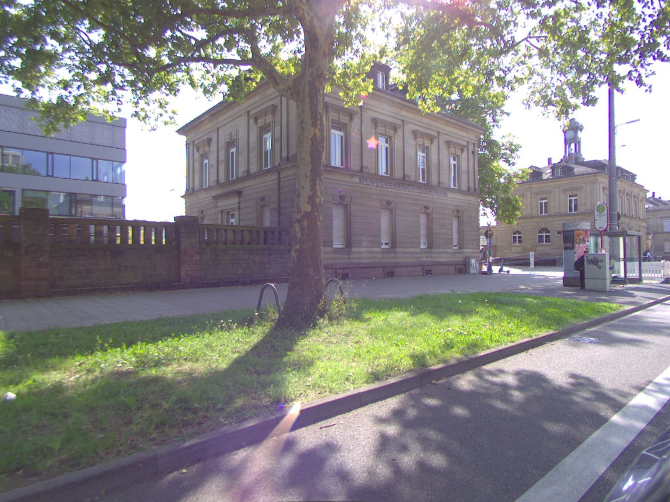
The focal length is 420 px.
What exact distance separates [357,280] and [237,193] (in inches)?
322

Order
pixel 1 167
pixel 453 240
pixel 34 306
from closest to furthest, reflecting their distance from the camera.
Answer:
pixel 34 306, pixel 453 240, pixel 1 167

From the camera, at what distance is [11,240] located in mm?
11769

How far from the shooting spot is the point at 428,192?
24981 mm

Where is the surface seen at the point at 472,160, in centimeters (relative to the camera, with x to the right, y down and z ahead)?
(940, -594, 2860)

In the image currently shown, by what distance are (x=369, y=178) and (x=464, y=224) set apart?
9300 millimetres

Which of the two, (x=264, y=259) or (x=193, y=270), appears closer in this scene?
(x=193, y=270)

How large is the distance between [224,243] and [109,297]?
5.21 meters

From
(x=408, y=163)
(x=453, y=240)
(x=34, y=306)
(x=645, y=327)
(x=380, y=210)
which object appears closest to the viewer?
(x=645, y=327)

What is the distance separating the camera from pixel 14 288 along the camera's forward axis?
11704 millimetres

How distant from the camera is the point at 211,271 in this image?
51.8 feet

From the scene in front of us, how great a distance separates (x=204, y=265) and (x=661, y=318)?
13781 mm

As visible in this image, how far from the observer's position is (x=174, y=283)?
14682 mm

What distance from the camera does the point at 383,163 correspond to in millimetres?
22905

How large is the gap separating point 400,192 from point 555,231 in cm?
3624

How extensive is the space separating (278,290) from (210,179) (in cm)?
1960

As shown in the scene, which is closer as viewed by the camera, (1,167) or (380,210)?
(380,210)

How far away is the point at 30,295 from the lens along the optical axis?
11.9 m

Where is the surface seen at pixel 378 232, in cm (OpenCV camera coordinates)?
(228, -95, 2203)

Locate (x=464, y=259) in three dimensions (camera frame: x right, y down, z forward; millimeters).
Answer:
(8393, 561, 27340)

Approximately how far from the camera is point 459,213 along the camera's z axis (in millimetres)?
27501

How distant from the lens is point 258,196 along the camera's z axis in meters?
20.9

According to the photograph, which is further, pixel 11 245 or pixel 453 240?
pixel 453 240
